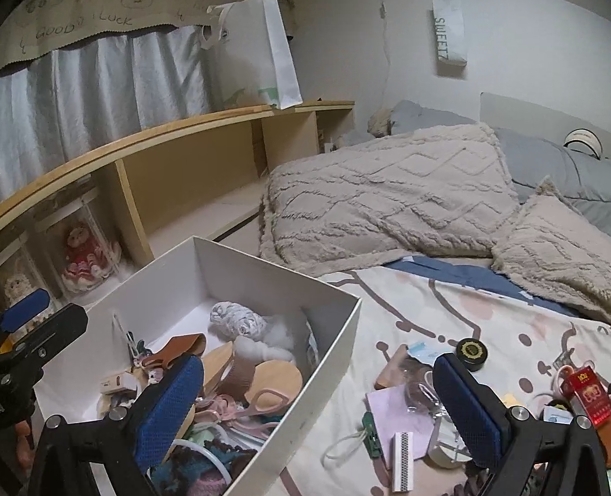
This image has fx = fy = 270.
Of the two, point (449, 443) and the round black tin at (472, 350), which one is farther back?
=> The round black tin at (472, 350) is the more distant one.
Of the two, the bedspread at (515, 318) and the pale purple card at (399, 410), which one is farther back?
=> The bedspread is the more distant one.
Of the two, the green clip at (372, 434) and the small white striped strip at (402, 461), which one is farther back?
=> The green clip is the more distant one.
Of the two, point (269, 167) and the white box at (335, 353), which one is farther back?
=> Point (269, 167) is the more distant one.
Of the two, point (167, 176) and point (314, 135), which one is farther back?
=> Point (314, 135) is the more distant one.
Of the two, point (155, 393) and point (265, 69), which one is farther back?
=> Point (265, 69) is the more distant one.
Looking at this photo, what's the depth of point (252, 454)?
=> Its depth is about 165 mm.
